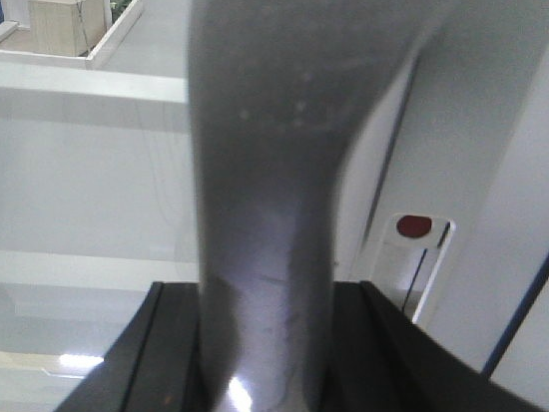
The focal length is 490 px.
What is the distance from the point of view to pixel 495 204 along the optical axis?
208mm

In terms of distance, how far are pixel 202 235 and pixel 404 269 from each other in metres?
0.173

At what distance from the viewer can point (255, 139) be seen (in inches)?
2.37

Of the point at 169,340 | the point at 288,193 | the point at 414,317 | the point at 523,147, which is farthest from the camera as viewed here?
the point at 414,317

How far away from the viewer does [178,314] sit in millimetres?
91

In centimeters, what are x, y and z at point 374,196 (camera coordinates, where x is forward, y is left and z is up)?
(21.3, -4.3, 0.4)

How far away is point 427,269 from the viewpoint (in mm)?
228

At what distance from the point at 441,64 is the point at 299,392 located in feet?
0.468

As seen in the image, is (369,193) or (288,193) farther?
(369,193)

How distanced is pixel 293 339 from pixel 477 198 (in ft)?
0.500

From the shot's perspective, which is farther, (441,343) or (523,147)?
(441,343)

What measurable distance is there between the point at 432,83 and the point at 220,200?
5.80 inches

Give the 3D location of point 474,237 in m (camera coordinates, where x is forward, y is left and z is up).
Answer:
(0.216, -0.085, -0.014)

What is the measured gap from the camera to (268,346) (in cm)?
8.1

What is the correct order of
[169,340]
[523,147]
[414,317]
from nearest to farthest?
[169,340] → [523,147] → [414,317]

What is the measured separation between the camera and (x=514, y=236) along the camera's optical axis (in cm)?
21.3

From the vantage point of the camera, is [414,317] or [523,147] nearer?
[523,147]

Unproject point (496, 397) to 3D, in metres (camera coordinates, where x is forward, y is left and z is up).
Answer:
(0.070, -0.030, -0.026)

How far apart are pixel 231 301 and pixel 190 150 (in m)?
0.145

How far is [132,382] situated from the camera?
0.075 m

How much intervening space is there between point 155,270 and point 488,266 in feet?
0.486

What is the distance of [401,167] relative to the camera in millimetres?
207

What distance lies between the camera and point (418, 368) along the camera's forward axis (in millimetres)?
76
